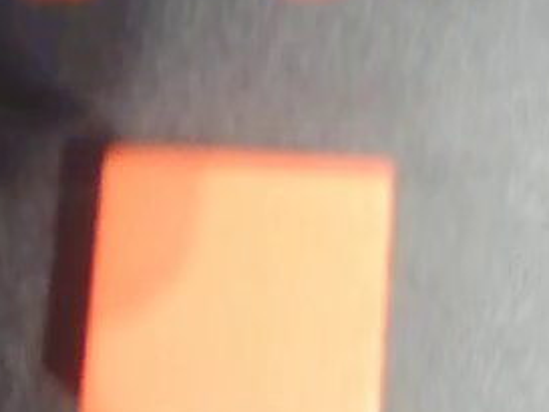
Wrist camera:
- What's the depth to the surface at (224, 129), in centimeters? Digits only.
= 17.7
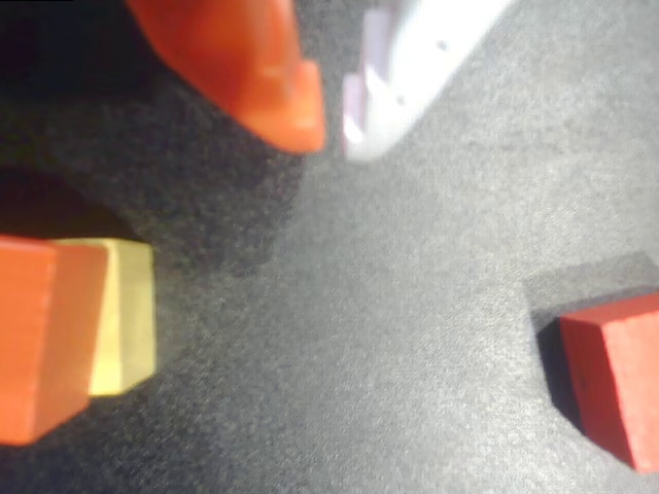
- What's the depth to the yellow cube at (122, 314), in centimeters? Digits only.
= 13.4
